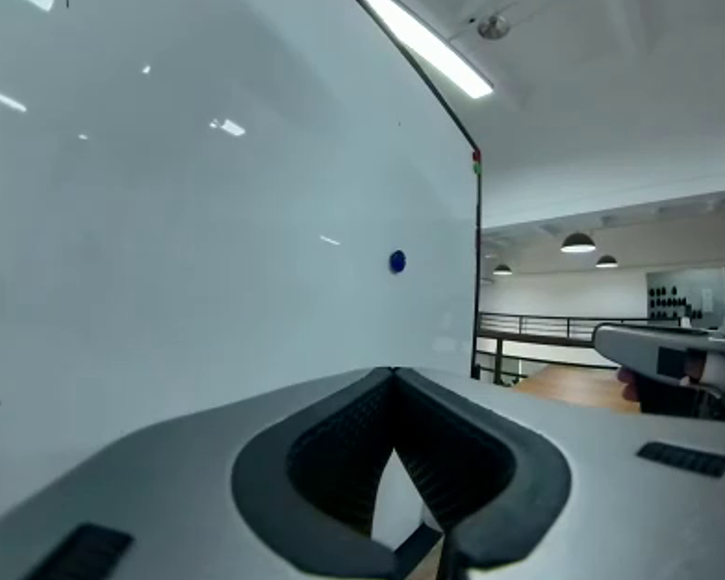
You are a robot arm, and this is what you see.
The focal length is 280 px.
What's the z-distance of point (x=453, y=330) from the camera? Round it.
54 cm from the camera.
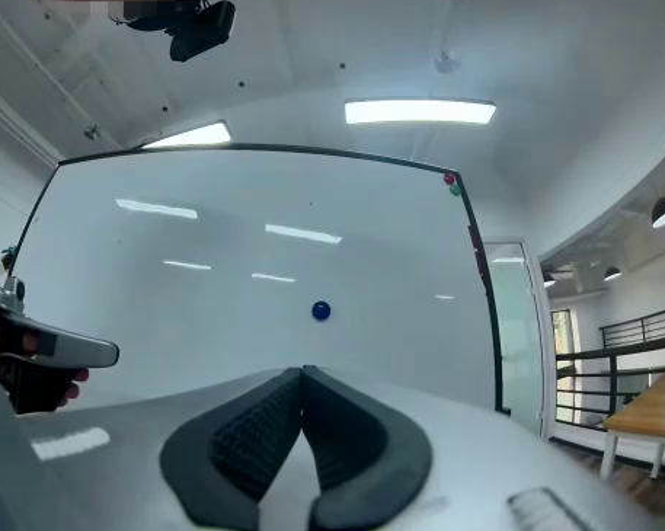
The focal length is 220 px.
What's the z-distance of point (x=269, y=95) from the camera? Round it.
185 cm from the camera.
